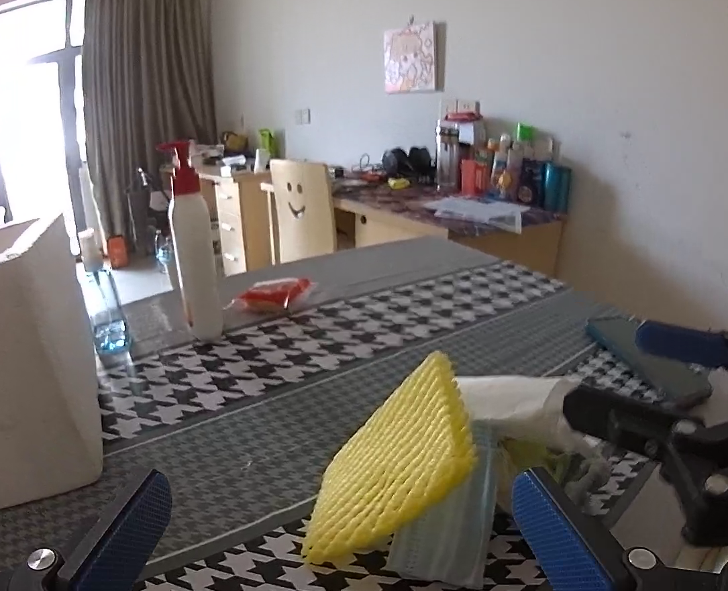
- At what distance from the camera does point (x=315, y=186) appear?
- 116.5 cm
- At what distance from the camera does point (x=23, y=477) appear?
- 17.7 cm
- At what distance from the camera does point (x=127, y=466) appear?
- 23.1 cm
